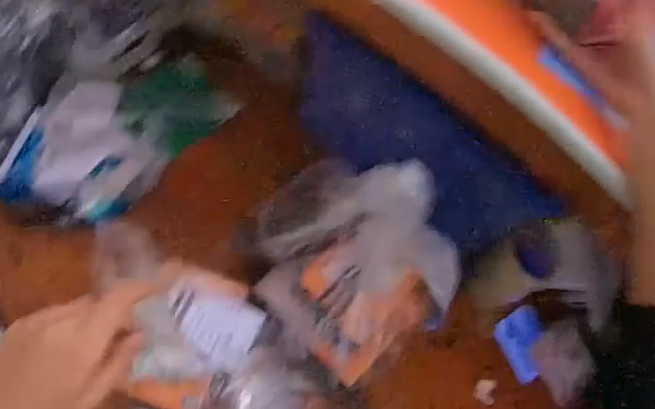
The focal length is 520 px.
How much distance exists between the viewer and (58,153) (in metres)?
0.604

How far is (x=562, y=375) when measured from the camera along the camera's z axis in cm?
72.8

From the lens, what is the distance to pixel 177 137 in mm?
708

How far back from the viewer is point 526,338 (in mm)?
753

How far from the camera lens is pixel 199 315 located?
0.569 m

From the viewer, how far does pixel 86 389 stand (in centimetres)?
24.7

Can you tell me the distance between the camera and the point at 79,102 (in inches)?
26.22

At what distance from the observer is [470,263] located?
704 mm

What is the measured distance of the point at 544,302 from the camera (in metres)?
0.776
